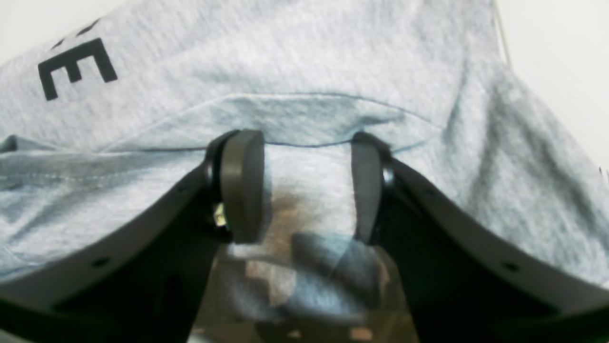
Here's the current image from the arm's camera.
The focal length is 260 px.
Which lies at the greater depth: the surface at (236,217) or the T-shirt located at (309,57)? T-shirt located at (309,57)
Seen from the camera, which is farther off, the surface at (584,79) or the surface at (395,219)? surface at (584,79)
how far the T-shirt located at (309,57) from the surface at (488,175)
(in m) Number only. 0.093
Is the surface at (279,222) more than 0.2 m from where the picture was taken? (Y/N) N
